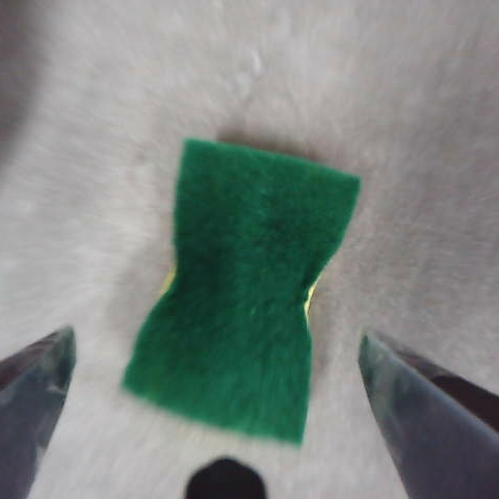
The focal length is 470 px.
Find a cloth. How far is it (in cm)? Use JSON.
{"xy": [247, 287], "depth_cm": 16.7}
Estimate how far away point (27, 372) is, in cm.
10.2
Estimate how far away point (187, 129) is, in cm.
20.5
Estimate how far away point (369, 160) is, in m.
0.201
